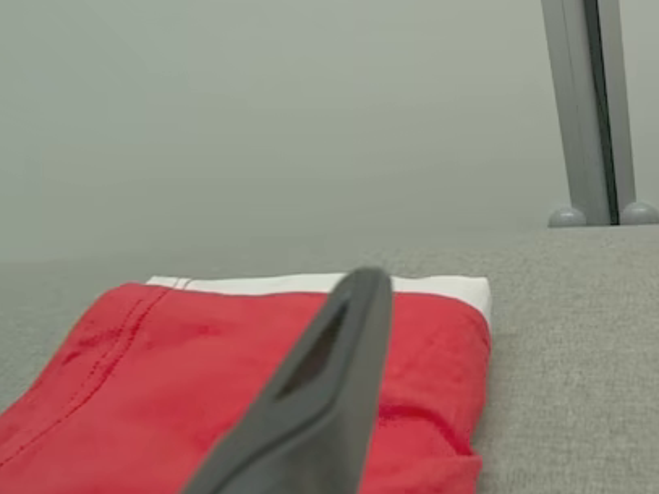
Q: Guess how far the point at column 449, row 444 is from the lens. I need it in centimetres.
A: 26.5
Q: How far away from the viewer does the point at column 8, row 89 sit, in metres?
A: 0.952
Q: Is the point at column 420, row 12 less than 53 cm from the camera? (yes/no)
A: no
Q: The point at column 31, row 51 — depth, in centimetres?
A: 91.3
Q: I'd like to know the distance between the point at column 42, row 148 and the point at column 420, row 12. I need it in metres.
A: 0.471
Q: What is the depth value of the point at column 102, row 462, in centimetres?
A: 26.0
